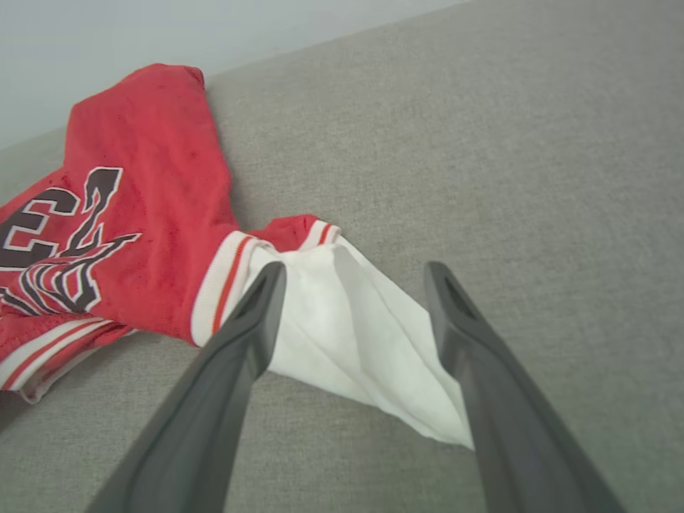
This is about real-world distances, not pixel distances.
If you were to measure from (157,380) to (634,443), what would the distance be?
22.2 cm

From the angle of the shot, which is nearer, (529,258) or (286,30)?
(529,258)

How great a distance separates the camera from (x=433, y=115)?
0.787 ft

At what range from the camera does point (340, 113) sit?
0.269 m

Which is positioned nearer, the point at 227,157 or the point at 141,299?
the point at 141,299

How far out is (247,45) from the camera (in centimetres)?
54.0

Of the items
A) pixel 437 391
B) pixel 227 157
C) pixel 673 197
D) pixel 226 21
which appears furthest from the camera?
pixel 226 21

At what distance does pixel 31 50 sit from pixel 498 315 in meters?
0.772

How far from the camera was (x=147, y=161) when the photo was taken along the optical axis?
25.7cm

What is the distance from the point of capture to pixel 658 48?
22.7 centimetres

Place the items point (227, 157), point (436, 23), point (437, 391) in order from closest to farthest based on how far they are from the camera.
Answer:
point (437, 391) → point (227, 157) → point (436, 23)

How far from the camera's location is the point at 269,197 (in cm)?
23.5

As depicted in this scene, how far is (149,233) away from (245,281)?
86 mm

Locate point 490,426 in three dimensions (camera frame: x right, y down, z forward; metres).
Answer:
(0.028, 0.032, 0.064)

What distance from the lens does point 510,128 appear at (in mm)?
217

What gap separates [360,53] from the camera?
32.6 centimetres

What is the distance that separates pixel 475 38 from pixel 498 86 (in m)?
0.080

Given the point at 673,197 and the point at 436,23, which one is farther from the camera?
the point at 436,23

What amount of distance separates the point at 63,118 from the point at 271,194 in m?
0.656

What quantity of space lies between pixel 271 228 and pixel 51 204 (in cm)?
19.0

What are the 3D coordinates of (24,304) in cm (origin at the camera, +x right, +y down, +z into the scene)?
(-18.2, 2.8, 19.7)

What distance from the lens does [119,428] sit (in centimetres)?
18.3

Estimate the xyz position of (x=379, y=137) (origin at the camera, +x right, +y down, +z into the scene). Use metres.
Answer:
(0.026, -0.083, 0.241)
